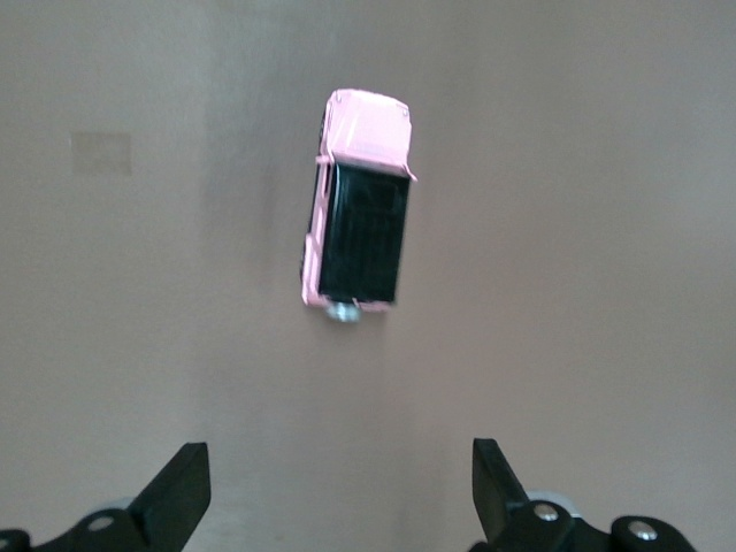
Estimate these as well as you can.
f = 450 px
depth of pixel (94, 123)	232 mm
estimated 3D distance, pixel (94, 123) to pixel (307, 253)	130 mm
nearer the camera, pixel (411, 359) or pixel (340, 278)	pixel (340, 278)
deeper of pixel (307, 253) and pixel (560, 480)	pixel (560, 480)
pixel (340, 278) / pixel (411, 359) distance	81 mm
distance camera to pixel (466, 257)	288 mm
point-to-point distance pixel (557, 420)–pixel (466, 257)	135 mm
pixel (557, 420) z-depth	311 mm
